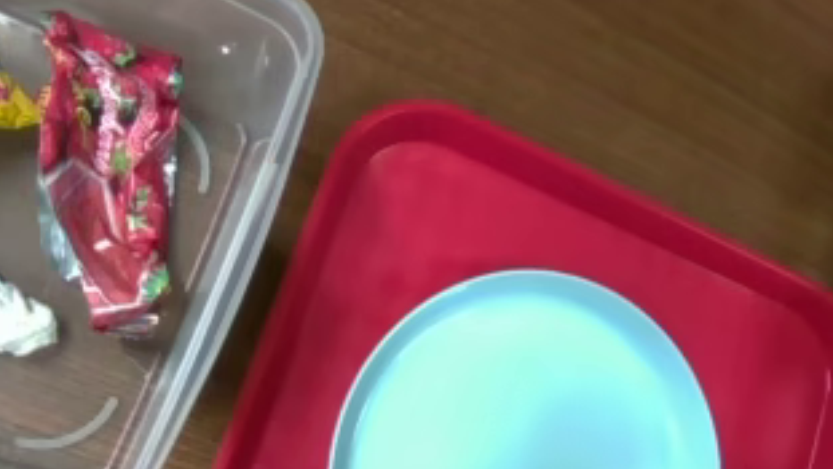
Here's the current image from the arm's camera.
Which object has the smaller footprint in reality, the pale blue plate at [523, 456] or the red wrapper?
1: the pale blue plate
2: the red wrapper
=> 2
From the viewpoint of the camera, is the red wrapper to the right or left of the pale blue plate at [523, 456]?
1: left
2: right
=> 1
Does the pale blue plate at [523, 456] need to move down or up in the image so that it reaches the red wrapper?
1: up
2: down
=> 1
